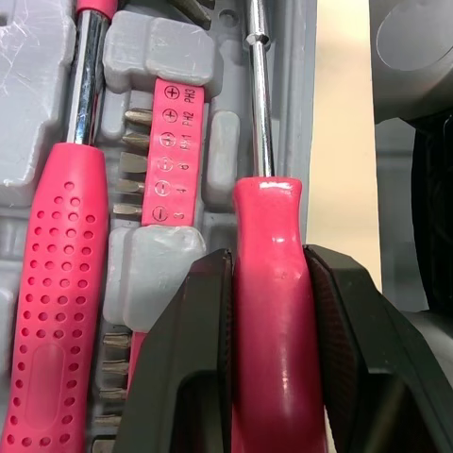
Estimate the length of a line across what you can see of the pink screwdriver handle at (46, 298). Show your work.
True size ≈ 2.1 cm
Endpoints: (19, 296), (97, 304)
Size in pixels = √((97 - 19)² + (304 - 296)²) = 78 px
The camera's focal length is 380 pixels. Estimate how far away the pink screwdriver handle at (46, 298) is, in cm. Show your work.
Distance = focal length × true size / size in pixels = 380 × 2.1 / 78 = 10.2 cm
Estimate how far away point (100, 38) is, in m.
0.114
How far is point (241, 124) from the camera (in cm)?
12.3
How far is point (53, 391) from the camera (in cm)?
10.1
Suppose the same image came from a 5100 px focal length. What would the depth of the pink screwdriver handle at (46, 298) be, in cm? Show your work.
Distance = focal length × true size / size in pixels = 5100 × 2.1 / 78 = 137.3 cm
